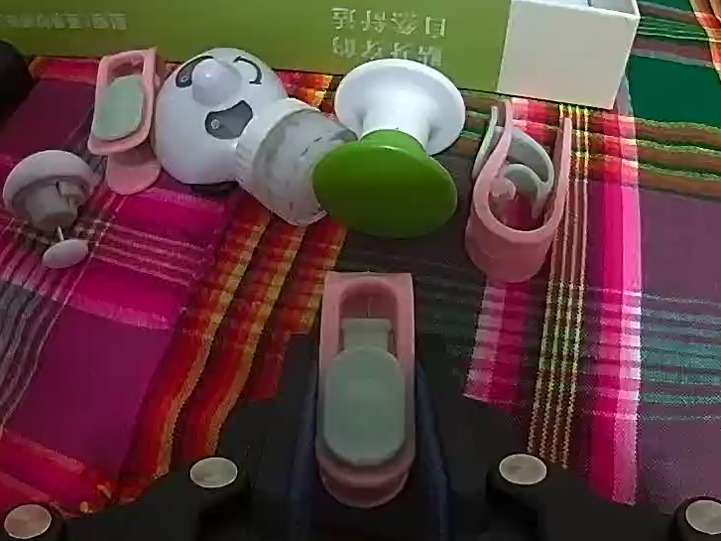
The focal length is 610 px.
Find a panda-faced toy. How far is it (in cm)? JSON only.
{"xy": [211, 96], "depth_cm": 15.9}
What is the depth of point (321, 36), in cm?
18.0
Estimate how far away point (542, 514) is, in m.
0.068
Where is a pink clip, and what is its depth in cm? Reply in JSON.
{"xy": [134, 168], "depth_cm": 16.4}
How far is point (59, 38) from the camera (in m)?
0.198
